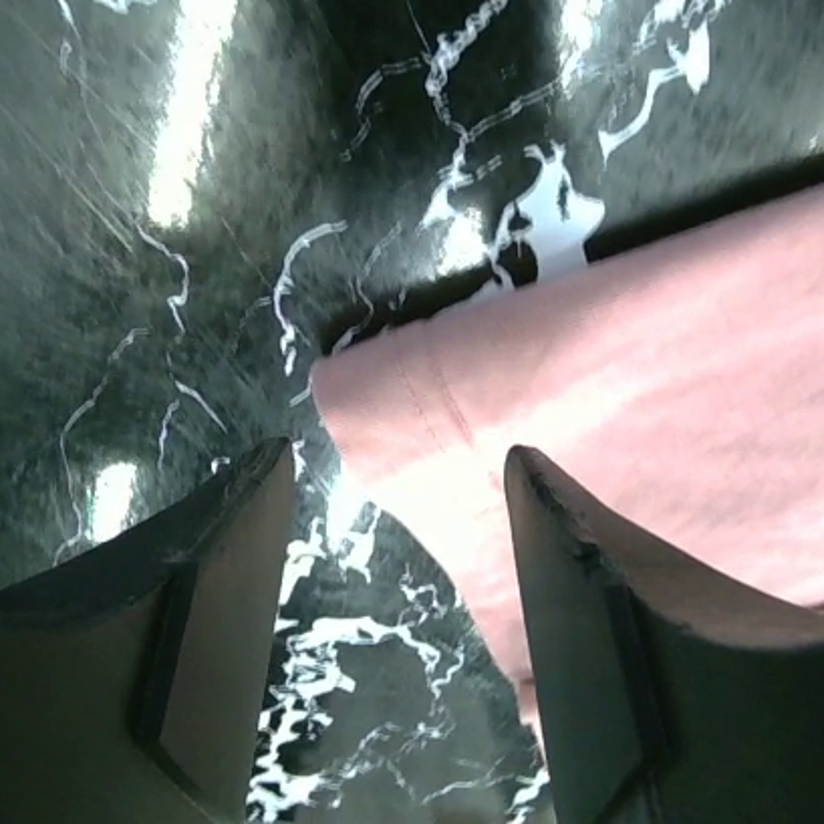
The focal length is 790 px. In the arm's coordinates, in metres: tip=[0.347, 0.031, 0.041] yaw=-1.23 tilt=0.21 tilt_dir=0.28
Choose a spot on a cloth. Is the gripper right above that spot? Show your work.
Cloth: at (802, 383)
Spot straight below the gripper: (400, 403)
Error right in the image ≈ 0.089 m
Error up in the image ≈ -0.002 m
Image right, in the arm's axes = (cos(yaw), sin(yaw)) = (cos(-1.23), sin(-1.23)) = (0.334, -0.942)
Image up, in the arm's axes = (-sin(yaw), cos(yaw)) = (0.942, 0.334)
Move = error right · image right + error up · image up = 0.089 · (0.334, -0.942) + (-0.002) · (0.942, 0.334) = (0.028, -0.085) m
Goal = tip + move = (0.347, 0.031) + (0.028, -0.085) = (0.375, -0.054) m
Length of the move = √(0.028² + (-0.085)²) = 0.089 m
Lined up (within 0.02 m)? 0.089 ≥ 0.02, so no
